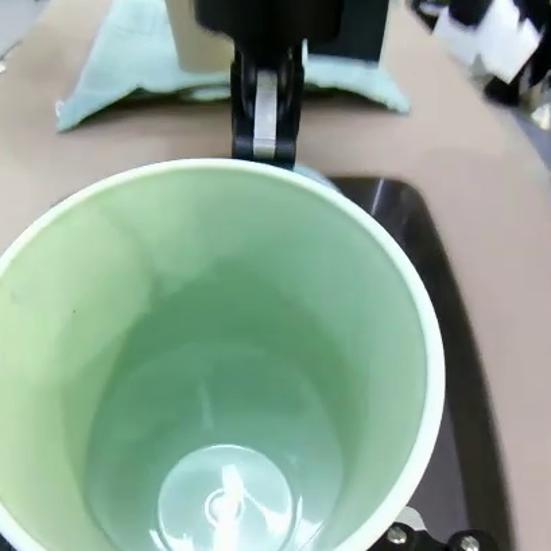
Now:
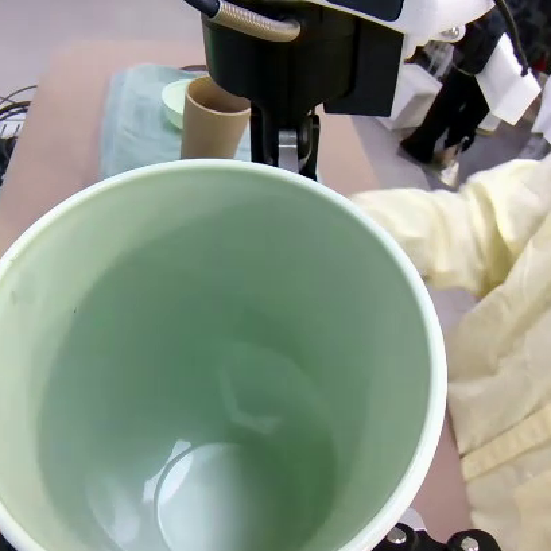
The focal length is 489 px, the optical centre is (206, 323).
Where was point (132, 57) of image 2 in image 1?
out of view
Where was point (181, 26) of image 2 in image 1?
hidden
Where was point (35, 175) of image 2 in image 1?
[15, 92]
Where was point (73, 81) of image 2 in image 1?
[72, 11]
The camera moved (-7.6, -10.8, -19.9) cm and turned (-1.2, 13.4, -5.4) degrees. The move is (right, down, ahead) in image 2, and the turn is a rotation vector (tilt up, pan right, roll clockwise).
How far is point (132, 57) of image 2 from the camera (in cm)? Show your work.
Same point in image 1: out of view, so can't triangulate
Estimated depth ≈ 85.4 cm
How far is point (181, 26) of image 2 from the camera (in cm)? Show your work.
Same point in image 1: hidden, so can't triangulate
Estimated depth ≈ 270.0 cm
